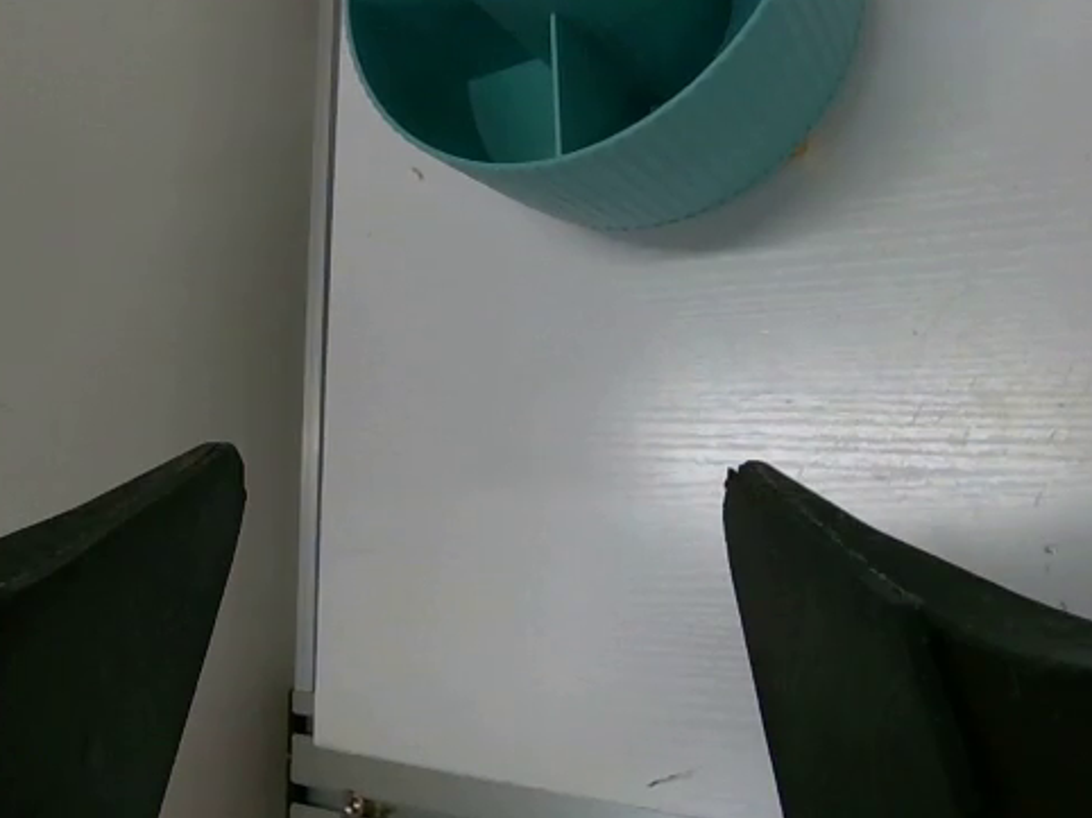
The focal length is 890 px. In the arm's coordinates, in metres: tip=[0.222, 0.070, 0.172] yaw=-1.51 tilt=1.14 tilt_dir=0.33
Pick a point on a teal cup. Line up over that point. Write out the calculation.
Teal cup: at (696, 116)
Spot straight below the gripper: (753, 505)
Error right in the picture ≈ 0.014 m, ignoring height (the point only appears left of the landing spot because of the viewpoint)
Error up in the picture ≈ 0.095 m
Picture right, in the arm's axes = (cos(yaw), sin(yaw)) = (cos(-1.51), sin(-1.51)) = (0.061, -0.998)
Picture up, in the arm's axes = (-sin(yaw), cos(yaw)) = (0.998, 0.061)
Move = error right × picture right + error up × picture up = 0.014 × (0.061, -0.998) + 0.095 × (0.998, 0.061) = (0.096, -0.008) m
New position = tip + move = (0.222, 0.070) + (0.096, -0.008) = (0.318, 0.062) m
Length of the move = √(0.096² + (-0.008)²) = 0.096 m
Lined up before moving (within 0.02 m)? 0.096 ≥ 0.02, so no
